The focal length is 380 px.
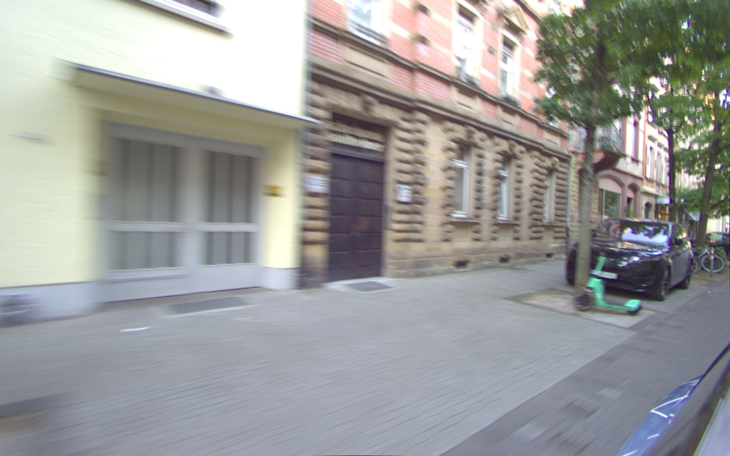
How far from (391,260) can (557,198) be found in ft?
31.2

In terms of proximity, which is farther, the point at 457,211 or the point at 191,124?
the point at 457,211

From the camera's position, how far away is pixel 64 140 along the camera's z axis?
15.8 ft

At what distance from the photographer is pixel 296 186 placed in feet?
23.2

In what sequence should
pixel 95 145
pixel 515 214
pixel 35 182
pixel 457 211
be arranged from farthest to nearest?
pixel 515 214 > pixel 457 211 > pixel 95 145 > pixel 35 182

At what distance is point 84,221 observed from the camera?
5.00 meters

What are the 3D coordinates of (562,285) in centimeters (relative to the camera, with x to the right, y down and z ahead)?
(483, 142, 901)

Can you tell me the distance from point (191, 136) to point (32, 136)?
2.06 m

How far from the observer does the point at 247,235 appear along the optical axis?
6.98 meters

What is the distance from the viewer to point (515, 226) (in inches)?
491

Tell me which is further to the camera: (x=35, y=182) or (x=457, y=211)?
(x=457, y=211)

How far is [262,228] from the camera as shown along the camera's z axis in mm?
7117

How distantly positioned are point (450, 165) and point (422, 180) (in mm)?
1295

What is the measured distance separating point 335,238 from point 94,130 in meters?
4.48

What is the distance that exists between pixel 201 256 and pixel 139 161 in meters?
1.73

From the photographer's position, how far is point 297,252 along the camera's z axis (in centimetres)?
711

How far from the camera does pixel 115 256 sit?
562 centimetres

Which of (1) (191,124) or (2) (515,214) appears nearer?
(1) (191,124)

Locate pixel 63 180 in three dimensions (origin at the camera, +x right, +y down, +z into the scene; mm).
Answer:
(-3803, -536, 4838)

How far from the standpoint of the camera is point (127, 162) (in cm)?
564

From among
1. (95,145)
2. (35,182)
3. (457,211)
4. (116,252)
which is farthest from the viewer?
(457,211)

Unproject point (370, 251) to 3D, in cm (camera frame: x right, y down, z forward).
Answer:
(25, 62, 872)

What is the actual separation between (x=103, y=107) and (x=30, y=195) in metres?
1.40
